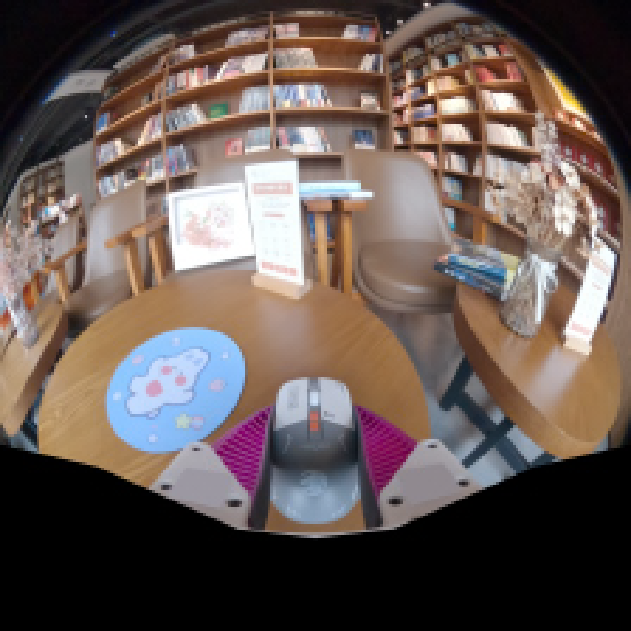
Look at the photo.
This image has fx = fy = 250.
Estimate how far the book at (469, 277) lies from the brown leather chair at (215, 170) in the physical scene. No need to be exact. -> Approximately 1.00 metres.
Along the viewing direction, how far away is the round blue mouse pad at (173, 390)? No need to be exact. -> It's about 0.24 metres away.
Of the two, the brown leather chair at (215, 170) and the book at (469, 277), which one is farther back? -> Farther: the brown leather chair
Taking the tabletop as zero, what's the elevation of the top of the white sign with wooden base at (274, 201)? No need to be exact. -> Its top is 0.21 metres up.
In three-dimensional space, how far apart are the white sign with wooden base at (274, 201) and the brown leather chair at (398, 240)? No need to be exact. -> Around 0.75 metres.
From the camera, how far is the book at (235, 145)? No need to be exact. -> Maybe 1.56 metres.
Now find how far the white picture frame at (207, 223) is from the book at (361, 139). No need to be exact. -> Approximately 1.50 metres.
